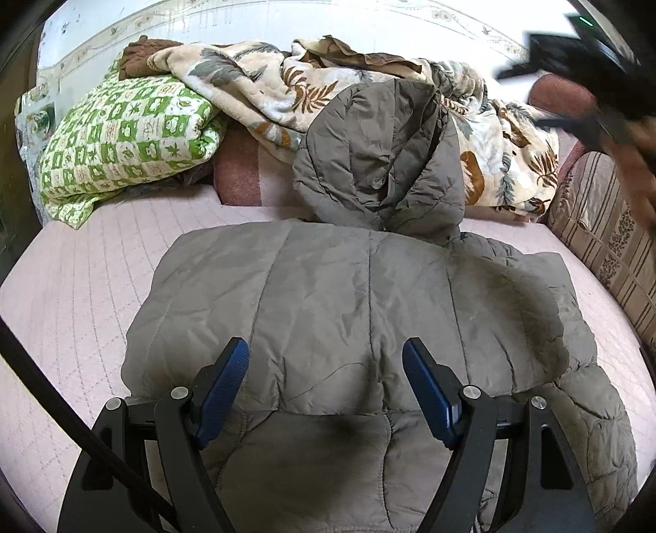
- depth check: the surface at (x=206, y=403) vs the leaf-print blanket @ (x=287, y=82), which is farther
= leaf-print blanket @ (x=287, y=82)
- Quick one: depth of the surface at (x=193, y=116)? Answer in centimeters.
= 27.5
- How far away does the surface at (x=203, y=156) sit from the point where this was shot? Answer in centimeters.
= 32.4
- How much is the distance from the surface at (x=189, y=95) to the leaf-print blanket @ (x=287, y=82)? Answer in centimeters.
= 16.9
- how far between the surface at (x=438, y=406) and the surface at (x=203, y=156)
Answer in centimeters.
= 40.7
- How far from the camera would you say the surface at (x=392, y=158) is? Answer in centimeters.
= 35.9
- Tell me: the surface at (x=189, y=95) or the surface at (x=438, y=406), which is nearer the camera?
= surface at (x=438, y=406)
